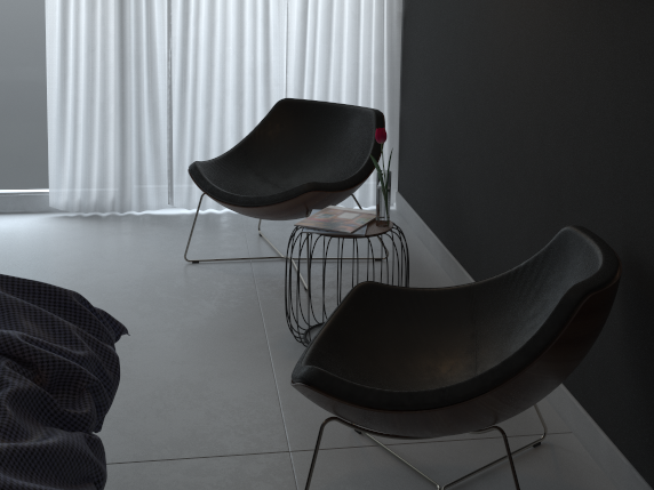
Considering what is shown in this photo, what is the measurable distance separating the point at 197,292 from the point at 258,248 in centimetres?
67

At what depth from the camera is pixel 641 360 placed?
263 cm

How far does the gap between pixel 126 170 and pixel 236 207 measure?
4.16ft

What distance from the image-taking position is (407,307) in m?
2.97

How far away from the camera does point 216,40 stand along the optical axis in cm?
525

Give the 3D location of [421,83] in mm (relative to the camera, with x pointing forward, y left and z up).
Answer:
(4962, -468, 797)

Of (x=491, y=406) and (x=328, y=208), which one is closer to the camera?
(x=491, y=406)

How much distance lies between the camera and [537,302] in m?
2.79

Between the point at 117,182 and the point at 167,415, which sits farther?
the point at 117,182

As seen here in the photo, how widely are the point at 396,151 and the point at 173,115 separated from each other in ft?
4.00

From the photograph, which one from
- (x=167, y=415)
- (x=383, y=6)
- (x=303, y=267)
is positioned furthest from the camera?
(x=383, y=6)

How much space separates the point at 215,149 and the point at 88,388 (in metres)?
3.30

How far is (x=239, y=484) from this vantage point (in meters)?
2.83

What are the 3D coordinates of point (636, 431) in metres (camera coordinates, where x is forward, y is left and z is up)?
(2.69, -0.81, -0.48)

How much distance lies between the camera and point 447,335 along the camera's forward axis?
2.90m

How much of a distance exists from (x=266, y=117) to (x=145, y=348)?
1.57 metres

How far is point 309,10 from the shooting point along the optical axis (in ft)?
17.3

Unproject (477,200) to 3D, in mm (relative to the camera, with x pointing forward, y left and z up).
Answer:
(4056, -605, 177)

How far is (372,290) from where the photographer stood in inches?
117

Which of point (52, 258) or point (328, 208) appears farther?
point (52, 258)

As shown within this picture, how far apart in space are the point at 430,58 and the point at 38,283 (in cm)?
276

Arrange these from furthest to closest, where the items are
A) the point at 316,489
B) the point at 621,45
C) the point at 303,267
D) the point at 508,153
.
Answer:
the point at 303,267, the point at 508,153, the point at 316,489, the point at 621,45

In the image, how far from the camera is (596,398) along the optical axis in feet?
9.65
